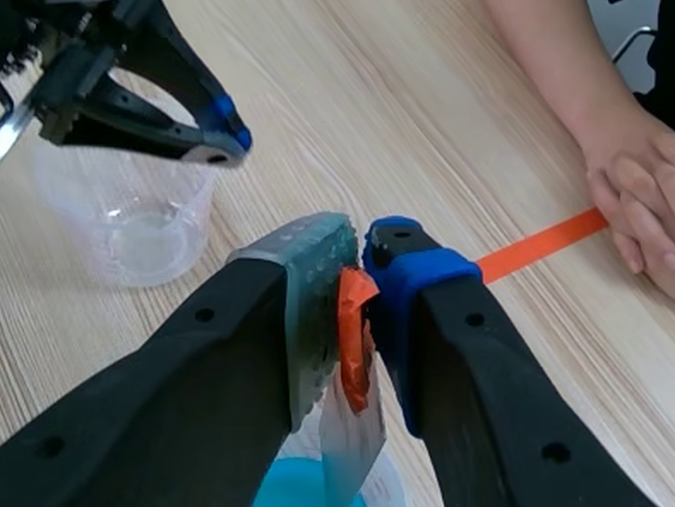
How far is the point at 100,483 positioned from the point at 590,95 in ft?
1.81

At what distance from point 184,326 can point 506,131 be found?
511 millimetres

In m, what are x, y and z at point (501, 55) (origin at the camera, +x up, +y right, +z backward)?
(0.188, 0.155, -0.616)

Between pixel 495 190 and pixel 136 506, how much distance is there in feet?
1.58

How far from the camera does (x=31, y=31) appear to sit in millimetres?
299

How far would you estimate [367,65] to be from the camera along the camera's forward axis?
0.58 metres

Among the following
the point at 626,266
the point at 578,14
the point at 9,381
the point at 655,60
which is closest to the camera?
the point at 9,381

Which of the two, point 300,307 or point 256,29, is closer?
point 300,307

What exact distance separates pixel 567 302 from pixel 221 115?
0.29 metres

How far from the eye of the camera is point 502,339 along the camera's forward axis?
3.40 inches

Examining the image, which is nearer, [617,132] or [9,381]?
[9,381]

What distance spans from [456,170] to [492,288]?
0.11 metres

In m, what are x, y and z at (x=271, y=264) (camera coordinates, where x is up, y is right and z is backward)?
(-0.002, -0.010, -0.106)

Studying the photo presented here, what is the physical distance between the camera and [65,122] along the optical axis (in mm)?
314

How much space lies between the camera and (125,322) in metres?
0.43

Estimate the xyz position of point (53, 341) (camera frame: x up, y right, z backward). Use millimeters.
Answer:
(-51, -163, -415)

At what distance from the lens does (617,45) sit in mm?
853

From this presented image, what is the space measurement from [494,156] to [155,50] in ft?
1.01

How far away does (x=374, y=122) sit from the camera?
546 mm

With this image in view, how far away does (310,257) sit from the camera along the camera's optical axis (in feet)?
0.37

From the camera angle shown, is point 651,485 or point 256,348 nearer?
point 256,348

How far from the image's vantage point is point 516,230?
506 millimetres

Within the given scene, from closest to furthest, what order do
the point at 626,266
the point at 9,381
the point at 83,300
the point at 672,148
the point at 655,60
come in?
the point at 9,381 → the point at 83,300 → the point at 672,148 → the point at 626,266 → the point at 655,60
